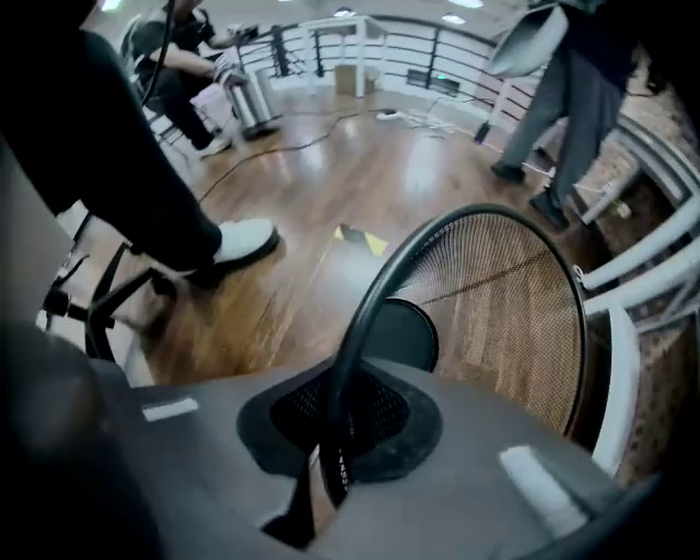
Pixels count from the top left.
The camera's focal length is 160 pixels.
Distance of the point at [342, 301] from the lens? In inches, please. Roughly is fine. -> 14 in
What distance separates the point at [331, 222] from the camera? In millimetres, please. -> 431 mm
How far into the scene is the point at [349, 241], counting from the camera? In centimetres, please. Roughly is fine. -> 41 cm
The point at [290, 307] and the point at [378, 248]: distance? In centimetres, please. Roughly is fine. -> 25 cm
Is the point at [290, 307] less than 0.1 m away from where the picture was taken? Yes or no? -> No
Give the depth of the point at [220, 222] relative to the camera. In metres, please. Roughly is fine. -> 0.44 m
